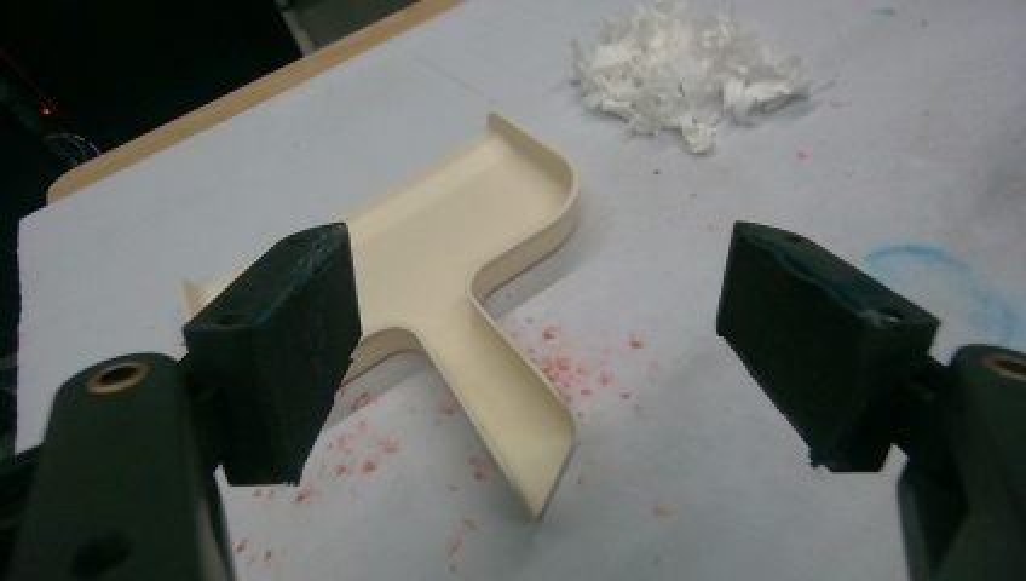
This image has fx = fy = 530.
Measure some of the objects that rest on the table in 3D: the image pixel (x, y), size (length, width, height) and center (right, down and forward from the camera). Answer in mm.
1. beige plastic dustpan: [427, 252]; [194, 108, 16]; [-17, -9, 219] mm

